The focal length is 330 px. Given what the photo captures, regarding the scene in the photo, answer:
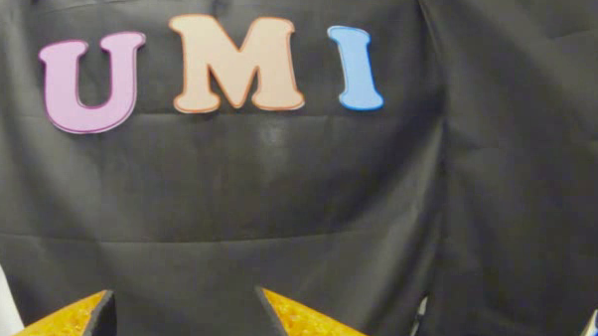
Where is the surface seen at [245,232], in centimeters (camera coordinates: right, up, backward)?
(-12.8, -18.5, -79.8)

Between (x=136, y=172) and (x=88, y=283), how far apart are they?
354mm

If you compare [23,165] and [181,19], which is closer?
[23,165]

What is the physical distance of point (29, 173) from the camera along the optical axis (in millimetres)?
599

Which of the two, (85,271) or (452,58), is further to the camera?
(452,58)

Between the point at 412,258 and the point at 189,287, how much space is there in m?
0.680

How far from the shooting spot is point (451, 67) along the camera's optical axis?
1040 millimetres

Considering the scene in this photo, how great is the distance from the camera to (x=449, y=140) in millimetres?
1032

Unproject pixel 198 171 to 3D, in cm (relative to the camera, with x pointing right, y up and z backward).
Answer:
(-24.1, -1.0, -75.6)

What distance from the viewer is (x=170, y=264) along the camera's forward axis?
2.357 feet

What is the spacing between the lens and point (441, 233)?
1.023 m

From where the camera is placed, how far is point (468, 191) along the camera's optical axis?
37.36 inches

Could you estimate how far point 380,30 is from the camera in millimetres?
1001

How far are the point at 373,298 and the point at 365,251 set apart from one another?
7.01 inches

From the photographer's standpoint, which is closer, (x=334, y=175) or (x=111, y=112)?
(x=111, y=112)

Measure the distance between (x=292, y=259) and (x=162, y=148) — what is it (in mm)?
473

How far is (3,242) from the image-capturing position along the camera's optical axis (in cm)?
54.9

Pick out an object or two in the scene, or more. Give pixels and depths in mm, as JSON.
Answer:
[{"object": "black cloth wall", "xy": [192, 216], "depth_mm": 749}]
